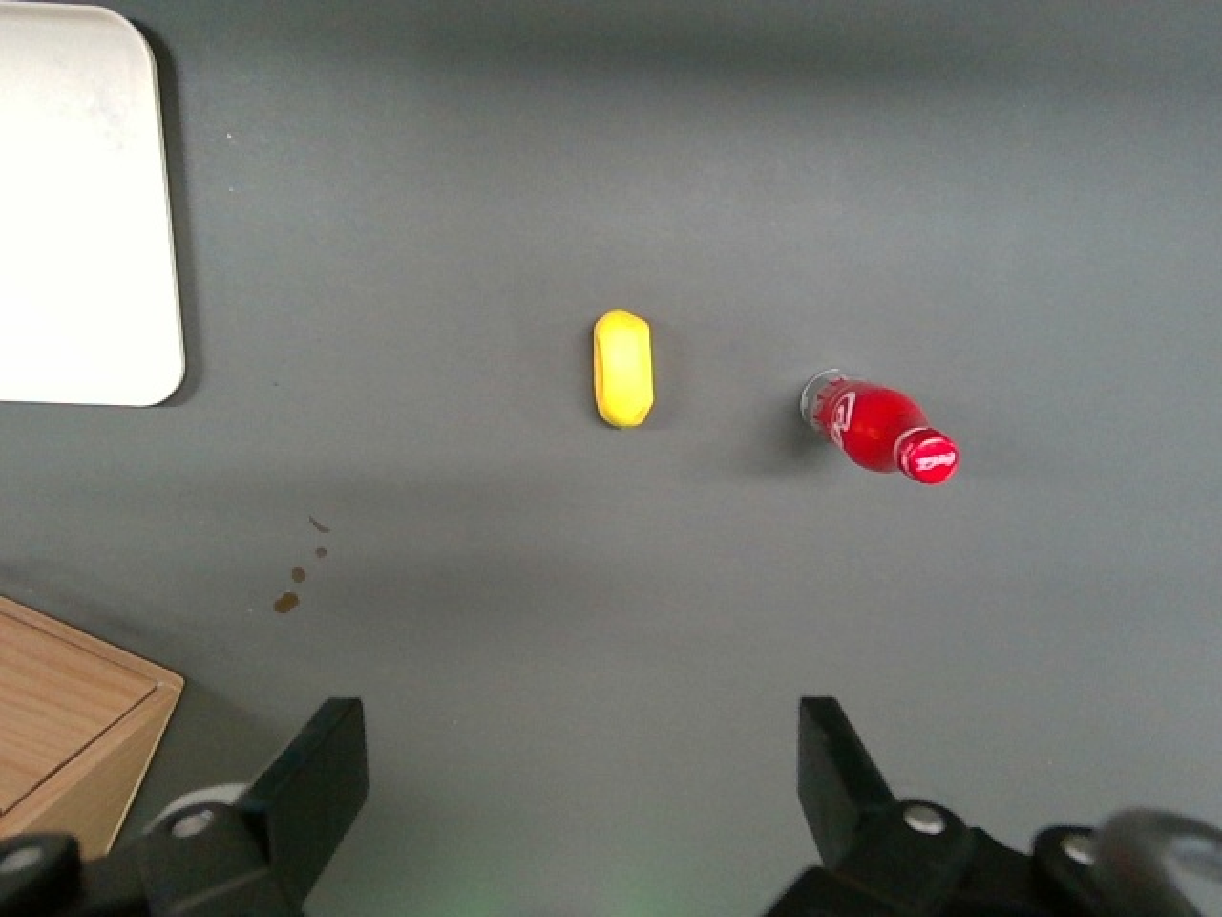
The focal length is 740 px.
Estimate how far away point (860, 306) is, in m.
0.540
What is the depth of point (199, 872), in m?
0.089
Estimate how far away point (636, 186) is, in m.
0.518
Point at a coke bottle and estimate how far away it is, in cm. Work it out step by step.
Location: (873, 428)
Opposite edges: (865, 469), (895, 390)
Span in the image = sqrt((895 - 865)^2 + (469 - 390)^2) = 85 px
Real span ≈ 5.3 cm
Distance = focal length * real span / span in the image = 740 * 5.3 / 85 = 46.1 cm
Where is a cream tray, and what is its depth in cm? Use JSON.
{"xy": [79, 201], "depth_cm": 51.1}
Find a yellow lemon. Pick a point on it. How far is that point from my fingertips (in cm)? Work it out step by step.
Where the fingertips would meet: at (573, 712), depth ≈ 15.5 cm
Yellow lemon: at (627, 367), depth ≈ 50.3 cm
Forward = object depth - fingertip depth = 50.3 - 15.5 = 34.8 cm
Right of the fingertips ≈ 1.5 cm
Down from the fingertips ≈ -11.6 cm
Distance = sqrt(forward^2 + right^2 + down^2) = sqrt(34.8^2 + 1.5^2 + (-11.6)^2) = 36.7 cm
